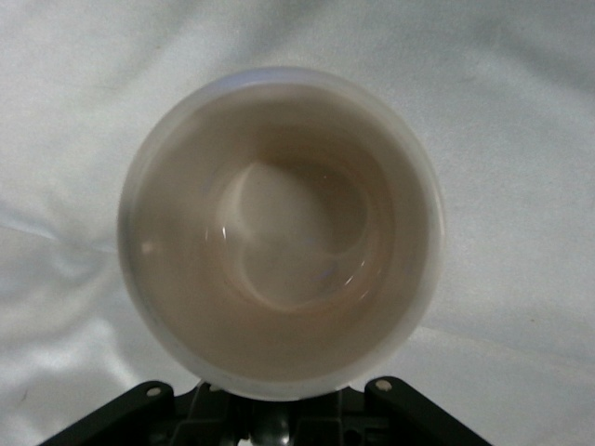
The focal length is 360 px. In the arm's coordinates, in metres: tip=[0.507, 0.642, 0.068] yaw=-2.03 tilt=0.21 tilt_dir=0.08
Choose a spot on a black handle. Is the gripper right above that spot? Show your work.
Black handle: at (277, 426)
Going straight down, the gripper lands at: (276, 355)
Error right in the image ≈ 0.011 m
Error up in the image ≈ -0.004 m
Image right, in the arm's axes = (cos(yaw), sin(yaw)) = (cos(-2.03), sin(-2.03)) = (-0.443, -0.896)
Image up, in the arm's axes = (-sin(yaw), cos(yaw)) = (0.896, -0.443)
Move = error right * image right + error up * image up = 0.011 * (-0.443, -0.896) + (-0.004) * (0.896, -0.443) = (-0.008, -0.008) m
Goal = tip + move = (0.507, 0.642) + (-0.008, -0.008) = (0.499, 0.634) m
Distance to move = sqrt((-0.008)^2 + (-0.008)^2) = 0.011 m
Lined up (within 0.02 m)? 0.011 < 0.02, so yes
